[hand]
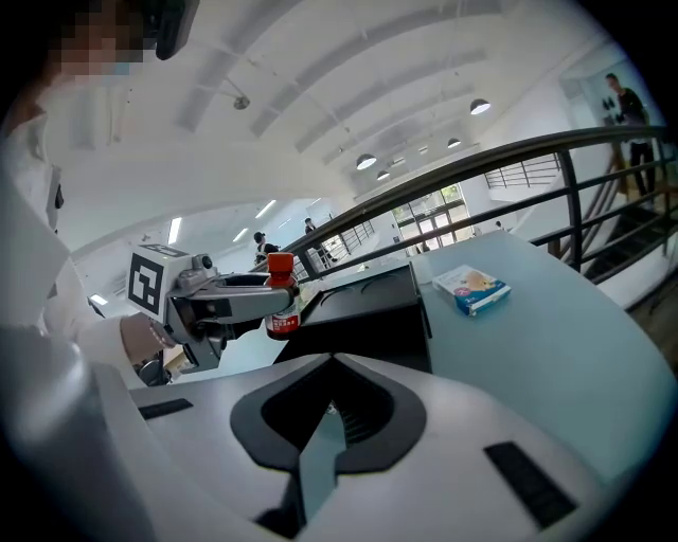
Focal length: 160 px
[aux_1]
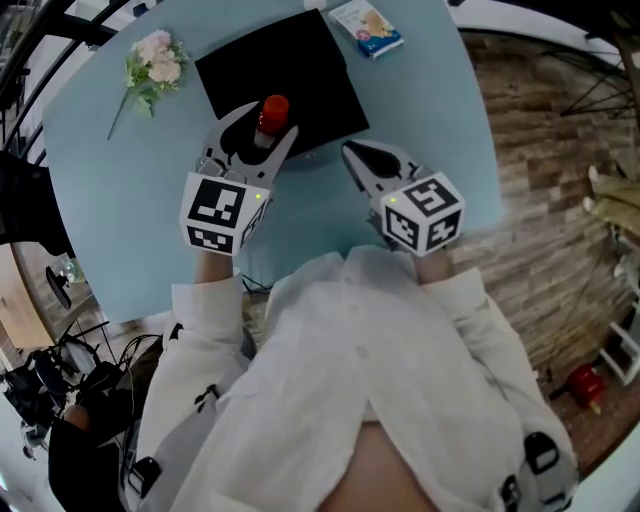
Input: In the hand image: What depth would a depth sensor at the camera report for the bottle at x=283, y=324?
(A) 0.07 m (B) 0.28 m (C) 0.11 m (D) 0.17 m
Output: (D) 0.17 m
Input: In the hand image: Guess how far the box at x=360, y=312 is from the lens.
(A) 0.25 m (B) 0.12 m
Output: (A) 0.25 m
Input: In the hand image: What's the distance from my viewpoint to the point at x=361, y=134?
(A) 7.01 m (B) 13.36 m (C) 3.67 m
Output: (C) 3.67 m
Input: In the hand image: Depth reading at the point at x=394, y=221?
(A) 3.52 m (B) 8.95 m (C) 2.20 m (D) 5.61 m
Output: (D) 5.61 m
